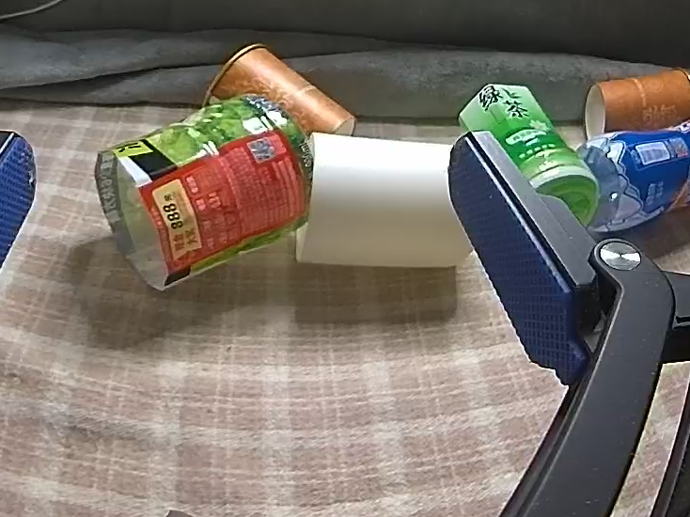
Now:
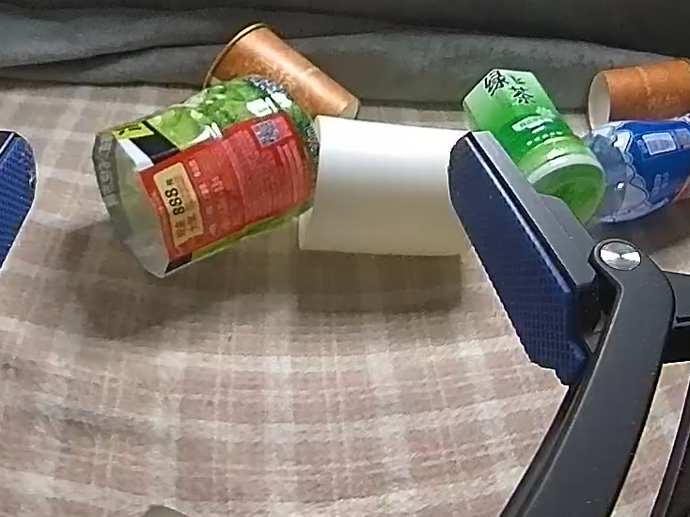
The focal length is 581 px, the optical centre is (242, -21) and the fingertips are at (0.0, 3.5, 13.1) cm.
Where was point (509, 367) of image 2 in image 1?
[504, 375]
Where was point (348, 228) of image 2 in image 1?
[344, 242]
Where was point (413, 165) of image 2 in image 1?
[409, 179]
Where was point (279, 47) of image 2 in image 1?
[276, 66]
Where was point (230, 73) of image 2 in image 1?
[229, 92]
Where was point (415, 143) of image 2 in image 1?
[412, 157]
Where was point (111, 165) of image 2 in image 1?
[113, 183]
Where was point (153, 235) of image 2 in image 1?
[153, 249]
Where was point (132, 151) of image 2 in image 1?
[131, 169]
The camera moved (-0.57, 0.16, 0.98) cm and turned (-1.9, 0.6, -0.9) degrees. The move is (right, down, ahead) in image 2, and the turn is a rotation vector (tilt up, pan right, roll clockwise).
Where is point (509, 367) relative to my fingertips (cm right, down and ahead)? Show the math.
Same point in image 1: (504, 375)
Lens distortion: too large to triangulate
Depth ≈ 21.1 cm
Right of the camera ≈ 12.9 cm
Down from the camera ≈ 18.7 cm
Offset = (right, down, depth) - fingertips = (12.9, 18.7, 21.1) - (0.0, 3.5, 13.1) = (12.9, 15.2, 8.0) cm
Between the fingers? no
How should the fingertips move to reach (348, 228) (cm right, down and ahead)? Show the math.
Same point in image 1: (344, 242)
Lens distortion: large, but it has little effect on this depth
Corrected for the turn = (344, 242) rotated by (1.9, -0.6, 0.9) degrees = (332, 220)
Shift in x = 332 - 348 = -16 px
Pixels from centre = 332 - 242 = 90 px
Depth = (focal length × move right - pixels from centre × move ahead) / shift = (581 × (-0.57) - 90 × 0.98) / (-16) = (-331.17 - 88.2) / (-16) = -419.37 / (-16) = 26.2 cm
Right of the camera ≈ 5.2 cm
Down from the camera ≈ 12.2 cm
Offset = (right, down, depth) - fingertips = (5.2, 12.2, 26.2) - (0.0, 3.5, 13.1) = (5.2, 8.7, 13.1) cm
Between the fingers? no
